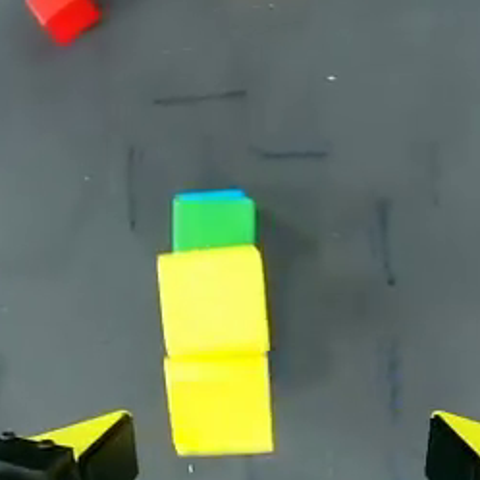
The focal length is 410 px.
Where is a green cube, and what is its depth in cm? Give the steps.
Position in the image: (209, 220)
Endpoints: (172, 223), (254, 216)
Apparent size = sqrt((254 - 172)^2 + (223 - 216)^2) = 82 px
True size: about 3.0 cm
Depth = focal length * true size / apparent size = 410 * 3.0 / 82 = 15.0 cm
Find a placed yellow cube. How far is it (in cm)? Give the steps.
Position in the image: (213, 290)
Endpoints: (209, 249), (217, 355)
Apparent size = sqrt((217 - 209)^2 + (355 - 249)^2) = 106 px
True size: about 3.0 cm
Depth = focal length * true size / apparent size = 410 * 3.0 / 106 = 11.6 cm
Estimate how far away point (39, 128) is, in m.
0.189
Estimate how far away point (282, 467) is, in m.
0.204
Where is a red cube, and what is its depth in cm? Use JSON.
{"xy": [62, 4], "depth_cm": 16.1}
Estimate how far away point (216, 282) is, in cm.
11.2
